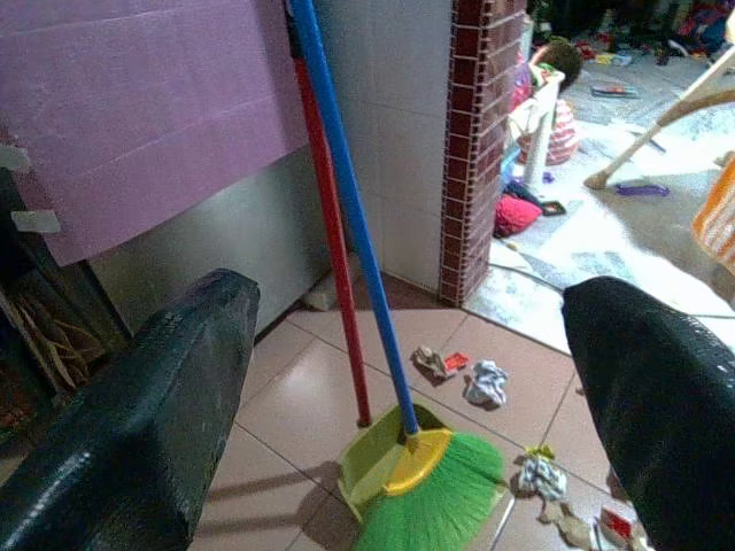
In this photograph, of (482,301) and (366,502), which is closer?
(366,502)

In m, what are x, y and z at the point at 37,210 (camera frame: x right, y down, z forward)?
(-0.474, -0.081, 0.658)

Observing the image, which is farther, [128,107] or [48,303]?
[48,303]

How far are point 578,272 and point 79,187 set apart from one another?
1.227 metres

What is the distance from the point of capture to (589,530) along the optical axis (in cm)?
81.9

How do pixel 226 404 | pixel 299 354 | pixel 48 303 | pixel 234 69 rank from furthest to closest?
1. pixel 299 354
2. pixel 48 303
3. pixel 234 69
4. pixel 226 404

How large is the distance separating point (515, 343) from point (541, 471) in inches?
13.41

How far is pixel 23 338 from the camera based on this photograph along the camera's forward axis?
92.4cm

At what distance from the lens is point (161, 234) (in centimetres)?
81.5

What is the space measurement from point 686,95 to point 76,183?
1.541m

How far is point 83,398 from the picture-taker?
5.9cm

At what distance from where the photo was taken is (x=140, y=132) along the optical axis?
0.720 m

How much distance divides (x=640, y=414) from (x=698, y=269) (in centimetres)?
152.4

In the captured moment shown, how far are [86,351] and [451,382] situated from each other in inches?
32.05

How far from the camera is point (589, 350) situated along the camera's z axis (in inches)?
3.57

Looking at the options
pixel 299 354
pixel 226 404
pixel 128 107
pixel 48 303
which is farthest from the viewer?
pixel 299 354

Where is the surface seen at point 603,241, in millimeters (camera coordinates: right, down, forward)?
(725, -80, 1431)

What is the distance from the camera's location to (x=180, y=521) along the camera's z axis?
0.068m

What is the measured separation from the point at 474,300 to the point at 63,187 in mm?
975

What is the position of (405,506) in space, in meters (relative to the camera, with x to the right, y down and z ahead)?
(0.065, 0.422, 0.813)

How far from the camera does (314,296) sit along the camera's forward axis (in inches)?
49.50

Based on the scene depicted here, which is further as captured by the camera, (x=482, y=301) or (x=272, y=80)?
(x=482, y=301)

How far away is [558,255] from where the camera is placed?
4.581 ft
